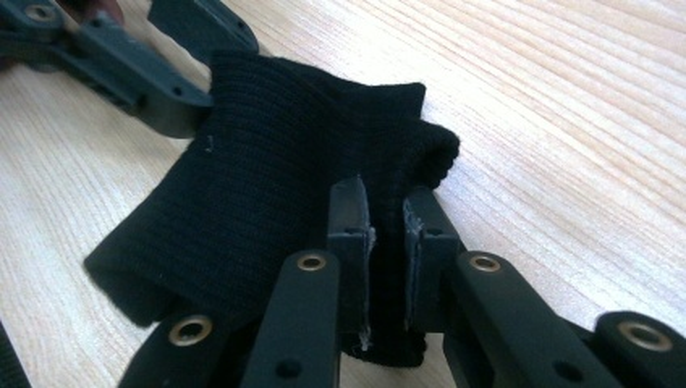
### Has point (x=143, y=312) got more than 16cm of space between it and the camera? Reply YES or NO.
NO.

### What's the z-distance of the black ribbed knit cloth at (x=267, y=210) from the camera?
8.9cm.

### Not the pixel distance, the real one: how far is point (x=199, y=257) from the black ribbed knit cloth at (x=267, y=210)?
1.9cm.

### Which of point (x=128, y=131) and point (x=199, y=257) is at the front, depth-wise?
Point (x=199, y=257).

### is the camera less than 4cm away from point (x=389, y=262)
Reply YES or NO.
NO.

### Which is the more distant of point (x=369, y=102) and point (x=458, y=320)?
Point (x=369, y=102).

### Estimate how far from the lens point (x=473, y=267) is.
6.9cm.

